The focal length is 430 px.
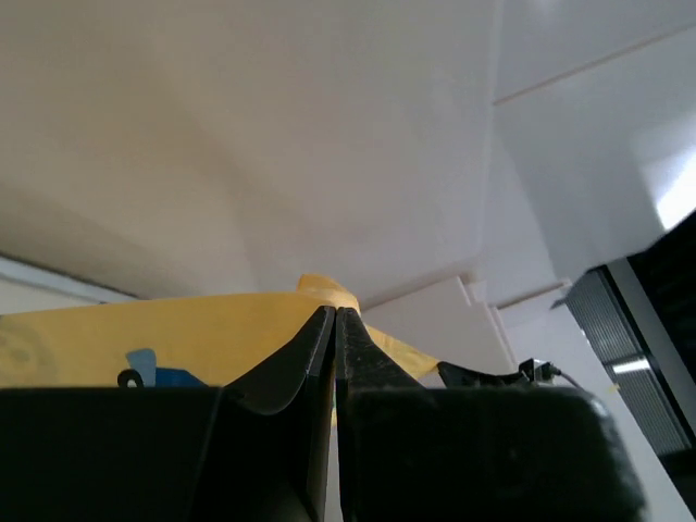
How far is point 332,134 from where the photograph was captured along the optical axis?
1.456 ft

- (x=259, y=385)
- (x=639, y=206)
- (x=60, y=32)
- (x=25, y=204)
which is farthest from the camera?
(x=639, y=206)

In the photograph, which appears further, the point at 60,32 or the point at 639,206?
the point at 639,206

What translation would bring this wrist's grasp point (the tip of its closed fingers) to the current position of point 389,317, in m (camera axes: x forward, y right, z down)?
(0.895, 0.101, 0.105)

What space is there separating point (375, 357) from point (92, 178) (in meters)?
0.412

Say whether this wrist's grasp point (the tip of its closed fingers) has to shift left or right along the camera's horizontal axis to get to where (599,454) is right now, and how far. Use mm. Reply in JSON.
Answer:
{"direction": "right", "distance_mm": 24}

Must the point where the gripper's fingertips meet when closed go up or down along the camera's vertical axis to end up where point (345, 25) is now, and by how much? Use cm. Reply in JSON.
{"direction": "up", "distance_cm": 20.7}

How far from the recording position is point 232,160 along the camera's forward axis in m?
0.436

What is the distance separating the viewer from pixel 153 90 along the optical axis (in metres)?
0.336

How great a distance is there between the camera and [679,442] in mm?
3097

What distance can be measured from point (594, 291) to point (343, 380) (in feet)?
13.171

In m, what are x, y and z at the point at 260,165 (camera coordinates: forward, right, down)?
(0.457, -0.097, -0.109)

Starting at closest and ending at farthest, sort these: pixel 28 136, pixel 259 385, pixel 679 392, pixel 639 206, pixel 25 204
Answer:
pixel 259 385 → pixel 28 136 → pixel 25 204 → pixel 639 206 → pixel 679 392

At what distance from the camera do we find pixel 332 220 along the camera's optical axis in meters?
0.614

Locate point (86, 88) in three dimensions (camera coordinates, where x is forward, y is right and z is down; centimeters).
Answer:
(31.8, -20.0, -13.5)

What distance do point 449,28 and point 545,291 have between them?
1426mm

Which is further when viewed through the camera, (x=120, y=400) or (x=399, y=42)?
(x=399, y=42)

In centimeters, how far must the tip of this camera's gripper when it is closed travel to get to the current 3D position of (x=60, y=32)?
28.2

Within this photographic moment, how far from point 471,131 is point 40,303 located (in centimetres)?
54.2

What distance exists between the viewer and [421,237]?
0.771 meters

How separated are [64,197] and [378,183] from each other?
1.159 ft

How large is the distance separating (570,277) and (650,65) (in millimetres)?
1092

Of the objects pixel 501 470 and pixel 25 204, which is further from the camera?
pixel 25 204

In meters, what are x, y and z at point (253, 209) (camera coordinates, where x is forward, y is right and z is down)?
(0.531, -0.121, -0.072)

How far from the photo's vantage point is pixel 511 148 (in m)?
0.585

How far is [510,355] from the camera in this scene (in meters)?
0.971

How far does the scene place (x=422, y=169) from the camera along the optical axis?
565 millimetres
